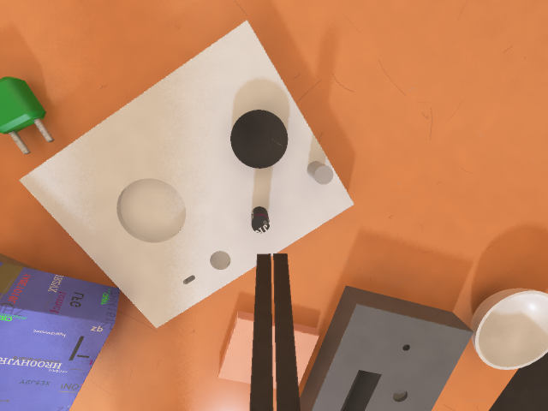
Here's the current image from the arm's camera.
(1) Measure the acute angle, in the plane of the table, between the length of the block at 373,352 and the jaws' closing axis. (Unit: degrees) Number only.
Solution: 72
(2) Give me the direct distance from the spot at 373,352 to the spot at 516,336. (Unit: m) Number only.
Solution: 0.15
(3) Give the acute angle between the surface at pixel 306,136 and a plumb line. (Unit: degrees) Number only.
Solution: 90
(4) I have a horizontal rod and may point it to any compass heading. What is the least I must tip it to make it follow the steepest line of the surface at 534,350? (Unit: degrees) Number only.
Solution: 71
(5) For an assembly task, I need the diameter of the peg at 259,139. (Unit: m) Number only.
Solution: 0.04
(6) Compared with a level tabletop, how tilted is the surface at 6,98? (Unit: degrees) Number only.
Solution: 0
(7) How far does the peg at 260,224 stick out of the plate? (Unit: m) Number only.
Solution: 0.02
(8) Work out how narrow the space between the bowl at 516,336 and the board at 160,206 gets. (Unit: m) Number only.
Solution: 0.15
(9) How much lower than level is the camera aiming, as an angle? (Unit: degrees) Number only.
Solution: 74
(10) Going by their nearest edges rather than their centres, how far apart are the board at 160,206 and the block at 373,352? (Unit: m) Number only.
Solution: 0.07
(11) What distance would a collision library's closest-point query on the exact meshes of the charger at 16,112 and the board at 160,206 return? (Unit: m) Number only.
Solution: 0.01
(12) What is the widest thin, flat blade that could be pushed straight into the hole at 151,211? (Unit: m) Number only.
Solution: 0.05
